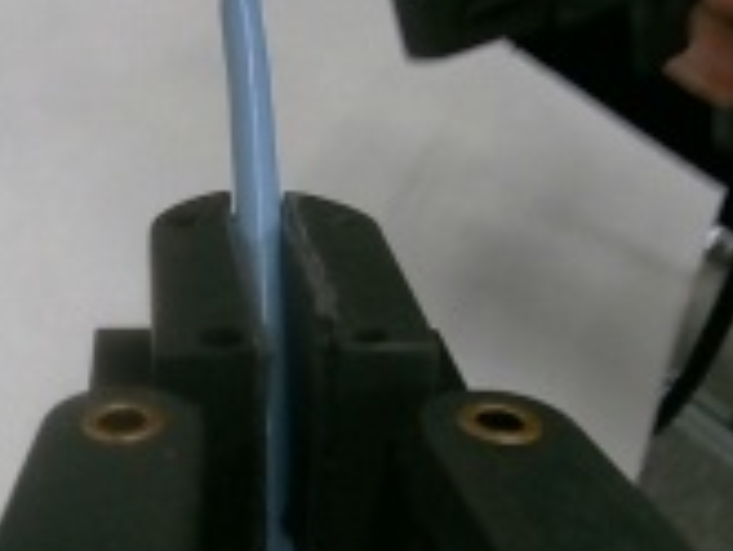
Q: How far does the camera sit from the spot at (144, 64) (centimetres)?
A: 38.4 cm
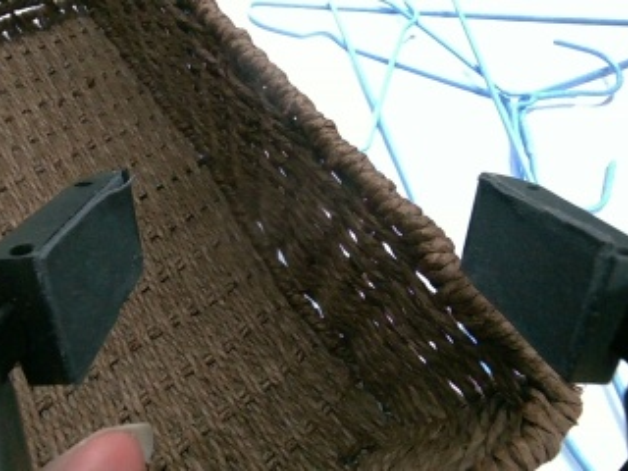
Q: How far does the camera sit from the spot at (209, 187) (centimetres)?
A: 25.2 cm
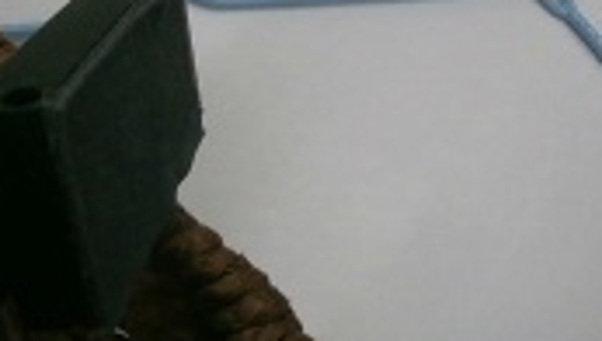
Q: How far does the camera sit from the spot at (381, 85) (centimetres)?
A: 26.5 cm
